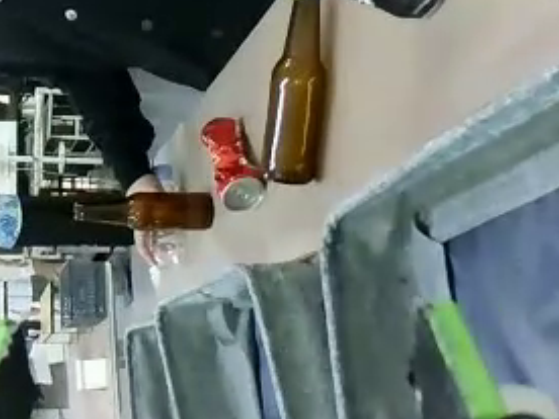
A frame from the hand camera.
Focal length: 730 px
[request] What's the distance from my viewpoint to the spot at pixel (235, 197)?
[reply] ~84.5 centimetres
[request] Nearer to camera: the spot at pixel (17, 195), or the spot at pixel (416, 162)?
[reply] the spot at pixel (416, 162)
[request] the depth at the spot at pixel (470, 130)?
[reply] ~37.7 centimetres
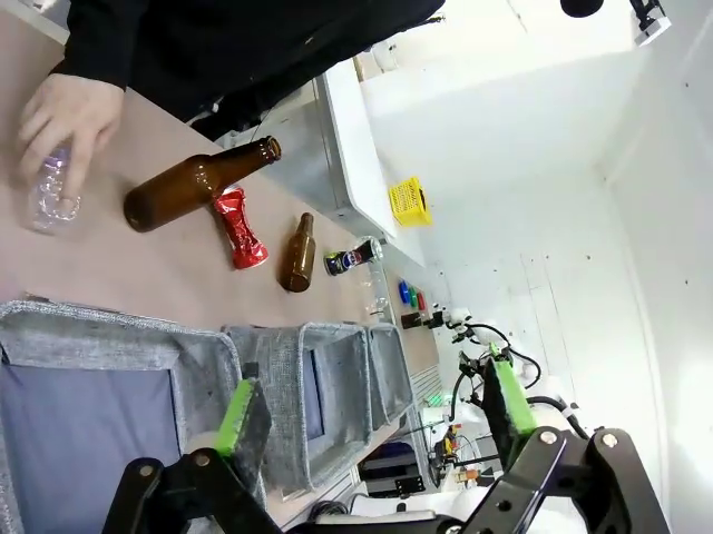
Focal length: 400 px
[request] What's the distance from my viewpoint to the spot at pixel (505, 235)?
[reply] ~361.9 centimetres
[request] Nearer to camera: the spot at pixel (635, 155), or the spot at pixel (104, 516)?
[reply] the spot at pixel (104, 516)
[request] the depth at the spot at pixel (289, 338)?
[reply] ~47.4 centimetres
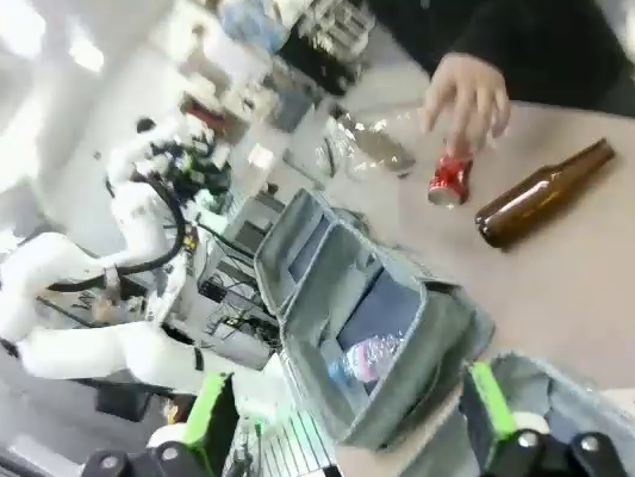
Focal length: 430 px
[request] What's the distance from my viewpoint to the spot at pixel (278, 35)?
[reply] ~429.0 centimetres
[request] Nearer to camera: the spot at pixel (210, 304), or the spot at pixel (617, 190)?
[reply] the spot at pixel (617, 190)
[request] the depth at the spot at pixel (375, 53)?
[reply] ~436.1 centimetres
